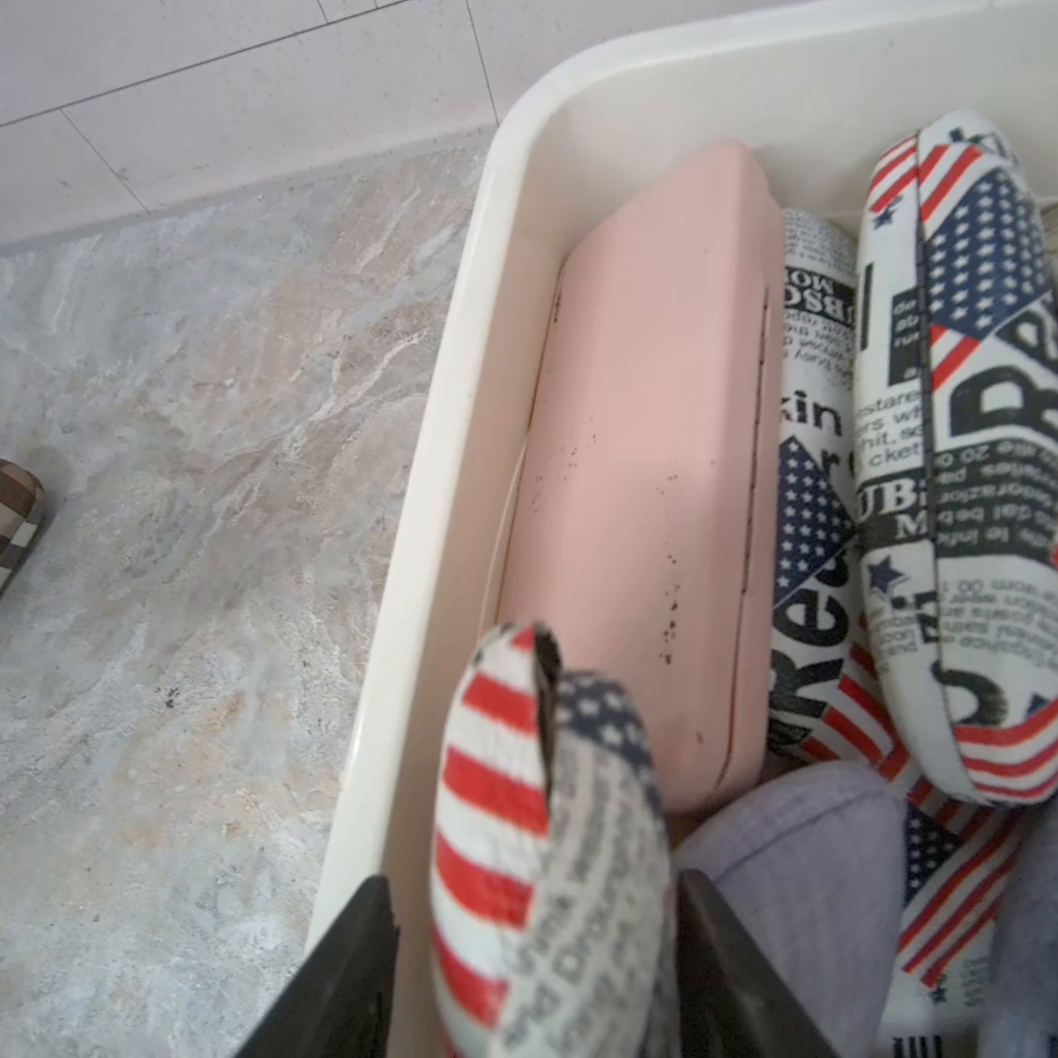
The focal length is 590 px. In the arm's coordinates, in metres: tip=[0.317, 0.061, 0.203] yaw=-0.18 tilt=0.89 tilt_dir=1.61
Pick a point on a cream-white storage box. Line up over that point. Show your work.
Cream-white storage box: pixel (439, 438)
Going straight down, the gripper lands at: (528, 900)
Gap right in the image ≈ -0.027 m
Gap up in the image ≈ 0.094 m
Image right, in the arm's axes = (cos(yaw), sin(yaw)) = (cos(-0.18), sin(-0.18)) = (0.984, -0.179)
Image up, in the arm's axes = (-sin(yaw), cos(yaw)) = (0.179, 0.984)
Move = gap right · image right + gap up · image up = -0.027 · (0.984, -0.179) + 0.094 · (0.179, 0.984) = (-0.010, 0.097) m
Target = tip + move = (0.317, 0.061) + (-0.010, 0.097) = (0.307, 0.158) m
Length of the move = √((-0.010)² + 0.097²) = 0.098 m
Lined up before the move (within 0.02 m)? 0.098 ≥ 0.02, so no
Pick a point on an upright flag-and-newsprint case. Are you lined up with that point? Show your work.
Upright flag-and-newsprint case: pixel (549, 844)
Going straight down, the gripper lands at: (528, 900)
Gap right in the image ≈ 0.010 m
Gap up in the image ≈ 0.008 m
Image right, in the arm's axes = (cos(yaw), sin(yaw)) = (cos(-0.18), sin(-0.18)) = (0.984, -0.179)
Image up, in the arm's axes = (-sin(yaw), cos(yaw)) = (0.179, 0.984)
Move = gap right · image right + gap up · image up = 0.010 · (0.984, -0.179) + 0.008 · (0.179, 0.984) = (0.011, 0.006) m
Target = tip + move = (0.317, 0.061) + (0.011, 0.006) = (0.328, 0.067) m
Length of the move = √(0.011² + 0.006²) = 0.013 m
Lined up (within 0.02 m)? 0.013 < 0.02, so yes
